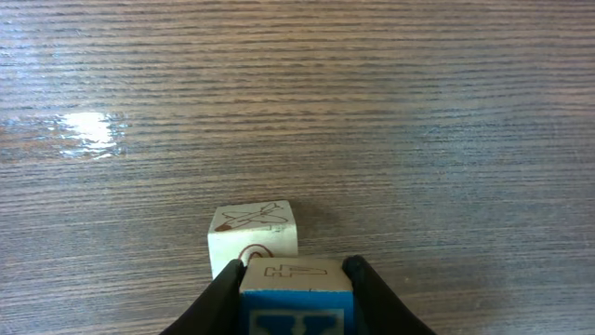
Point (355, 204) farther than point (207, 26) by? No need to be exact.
How much farther point (355, 204) is than point (207, 26) from the camera: 2 cm.
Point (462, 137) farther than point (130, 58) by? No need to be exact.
How much farther point (462, 137) is than point (130, 58) from the camera: 2 cm.
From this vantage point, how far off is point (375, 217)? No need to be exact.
Point (375, 217) has a depth from the camera of 14 cm.
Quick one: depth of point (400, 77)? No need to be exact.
The z-distance from the camera to point (400, 77) is 13 cm.
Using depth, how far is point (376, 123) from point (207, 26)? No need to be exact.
The distance of point (376, 123) from point (207, 26) is about 8 cm.
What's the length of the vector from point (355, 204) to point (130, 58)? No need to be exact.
Measured in 3D, the distance from point (355, 204) to point (130, 58) is 11 cm.
